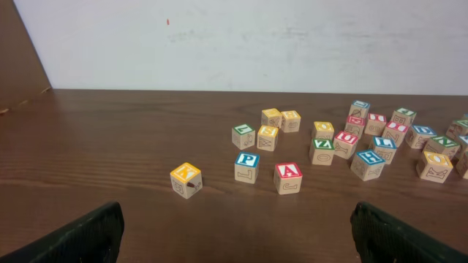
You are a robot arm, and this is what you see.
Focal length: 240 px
The side-to-side move that centers the gripper on the wooden block located at [434, 167] is 27.9 cm right.
To be in line with the cube located at [246, 164], the fingertips should slide 1.4 cm right.
Projected onto the approach axis, the distance from the fingertips to the cube located at [246, 164] comes to 20.3 cm.
